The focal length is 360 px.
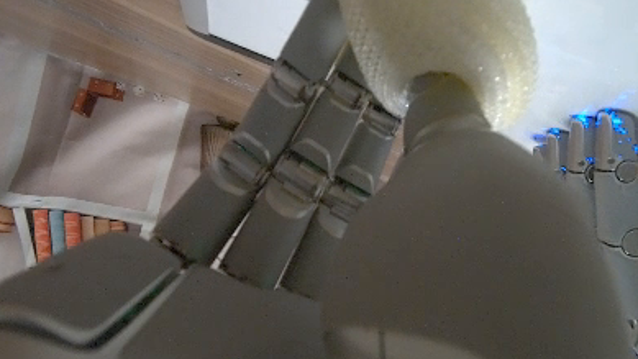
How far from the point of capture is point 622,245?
0.600ft

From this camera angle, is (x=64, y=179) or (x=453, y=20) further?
(x=64, y=179)

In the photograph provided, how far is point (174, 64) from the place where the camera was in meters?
0.39

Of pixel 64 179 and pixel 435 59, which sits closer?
pixel 435 59

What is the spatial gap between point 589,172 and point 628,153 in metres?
0.02

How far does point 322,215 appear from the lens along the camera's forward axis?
4.11 inches

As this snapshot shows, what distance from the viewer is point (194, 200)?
3.64 inches

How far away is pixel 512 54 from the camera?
0.303 ft

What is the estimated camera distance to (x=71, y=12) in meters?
0.31

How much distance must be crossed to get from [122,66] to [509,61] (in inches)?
19.39

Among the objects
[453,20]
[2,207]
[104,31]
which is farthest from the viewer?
[2,207]

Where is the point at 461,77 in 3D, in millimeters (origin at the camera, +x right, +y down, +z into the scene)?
(36, -24, 94)

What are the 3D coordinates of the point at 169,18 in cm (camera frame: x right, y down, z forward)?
(-10.4, -10.3, 26.4)

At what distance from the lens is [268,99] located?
107 mm

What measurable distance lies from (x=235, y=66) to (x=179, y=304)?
0.952 feet

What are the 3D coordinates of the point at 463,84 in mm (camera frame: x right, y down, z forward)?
(36, -22, 92)

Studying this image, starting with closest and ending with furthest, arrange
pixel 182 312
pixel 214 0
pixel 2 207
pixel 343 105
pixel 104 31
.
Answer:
pixel 182 312 < pixel 343 105 < pixel 214 0 < pixel 104 31 < pixel 2 207

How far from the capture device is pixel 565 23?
0.446 ft

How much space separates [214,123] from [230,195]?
57.5 centimetres

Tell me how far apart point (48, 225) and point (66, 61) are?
0.22m

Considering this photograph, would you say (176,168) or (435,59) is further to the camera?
(176,168)

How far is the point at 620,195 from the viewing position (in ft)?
0.60

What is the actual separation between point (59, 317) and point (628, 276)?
0.24 meters
